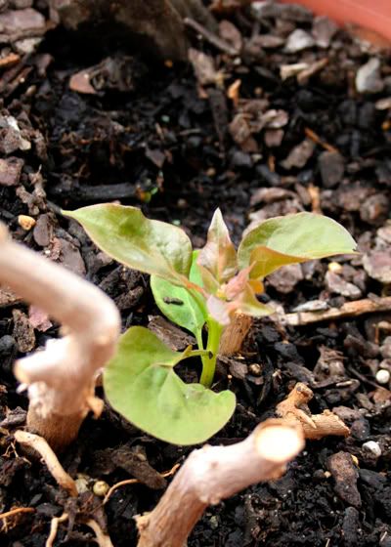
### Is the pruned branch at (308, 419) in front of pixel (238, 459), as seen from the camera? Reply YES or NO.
NO

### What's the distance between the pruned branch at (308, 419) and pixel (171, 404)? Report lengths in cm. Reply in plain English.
As the crow flies, the pruned branch at (308, 419) to pixel (171, 404) is 4.7 cm.

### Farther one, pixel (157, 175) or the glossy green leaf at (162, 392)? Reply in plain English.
Of pixel (157, 175) and the glossy green leaf at (162, 392), the more remote from the camera is pixel (157, 175).

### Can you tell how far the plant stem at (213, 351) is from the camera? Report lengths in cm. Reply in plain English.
The plant stem at (213, 351) has a depth from the camera of 25.5 cm.

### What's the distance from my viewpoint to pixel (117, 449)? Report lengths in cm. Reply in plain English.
The depth of pixel (117, 449) is 25.0 cm.

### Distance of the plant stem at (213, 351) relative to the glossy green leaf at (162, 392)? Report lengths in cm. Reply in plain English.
distance from the glossy green leaf at (162, 392) to the plant stem at (213, 351) is roughly 2.5 cm

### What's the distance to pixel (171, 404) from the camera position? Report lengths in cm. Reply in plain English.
The estimated depth of pixel (171, 404) from the camera is 23.3 cm.

